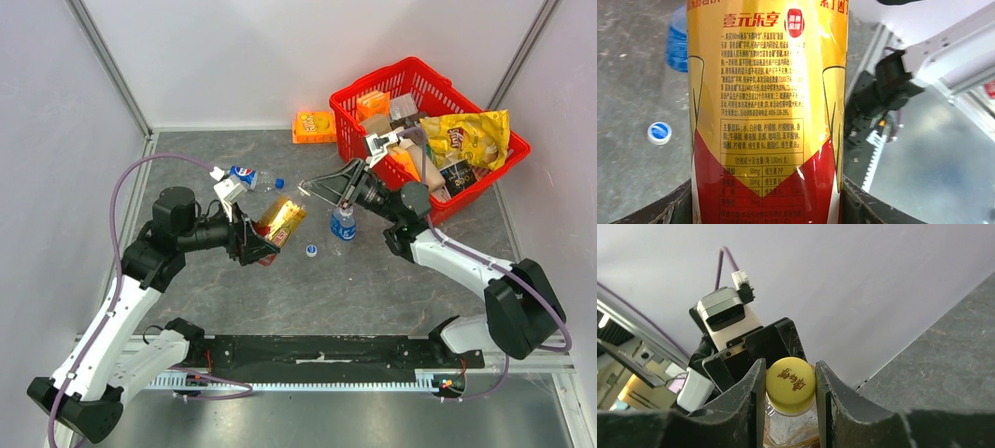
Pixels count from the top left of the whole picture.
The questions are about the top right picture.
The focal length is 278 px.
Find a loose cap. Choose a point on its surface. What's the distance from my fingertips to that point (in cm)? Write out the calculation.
Where the fingertips would meet: at (769, 179), depth ≈ 14.9 cm
Loose cap: at (659, 133), depth ≈ 39.0 cm
Ahead = object depth - fingertip depth = 39.0 - 14.9 = 24.1 cm
Right of the fingertips ≈ -15.9 cm
Down from the fingertips ≈ -3.3 cm
Total distance = sqrt(ahead^2 + right^2 + down^2) = sqrt(24.1^2 + (-15.9)^2 + (-3.3)^2) = 29.1 cm
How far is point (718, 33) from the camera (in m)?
0.09
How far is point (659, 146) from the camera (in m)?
0.40
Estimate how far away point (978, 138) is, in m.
0.78
